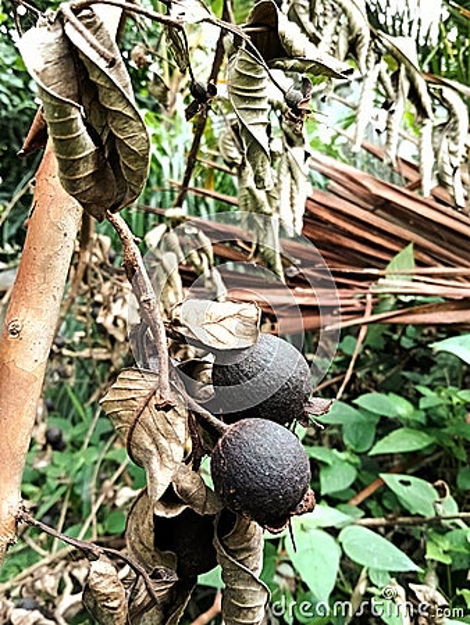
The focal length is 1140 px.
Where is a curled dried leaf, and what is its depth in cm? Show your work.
Pixel: (113, 107)
Opposite edges: (86, 9), (136, 197)
Apparent size = sqrt((136 - 86)^2 + (197 - 9)^2) = 195 px
Real size ≈ 7.4 cm
Distance = focal length * real size / apparent size = 1140 * 7.4 / 195 = 43.3 cm
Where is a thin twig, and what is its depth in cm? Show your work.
Pixel: (145, 300)
Opposite edges: (120, 215), (171, 403)
Apparent size = sqrt((171 - 120)^2 + (403 - 215)^2) = 195 px
Real size ≈ 8.2 cm
Distance = focal length * real size / apparent size = 1140 * 8.2 / 195 = 47.9 cm
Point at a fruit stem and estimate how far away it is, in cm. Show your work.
Pixel: (206, 417)
Opposite edges: (184, 393), (224, 432)
Apparent size = sqrt((224 - 184)^2 + (432 - 393)^2) = 56 px
Real size ≈ 2.4 cm
Distance = focal length * real size / apparent size = 1140 * 2.4 / 56 = 48.9 cm
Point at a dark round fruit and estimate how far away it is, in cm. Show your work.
Pixel: (262, 471)
Opposite edges: (234, 424), (288, 520)
Apparent size = sqrt((288 - 234)^2 + (520 - 424)^2) = 110 px
Real size ≈ 4.6 cm
Distance = focal length * real size / apparent size = 1140 * 4.6 / 110 = 47.7 cm
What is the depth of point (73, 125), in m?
0.415
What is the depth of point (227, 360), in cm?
49.9
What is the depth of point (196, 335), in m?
0.497
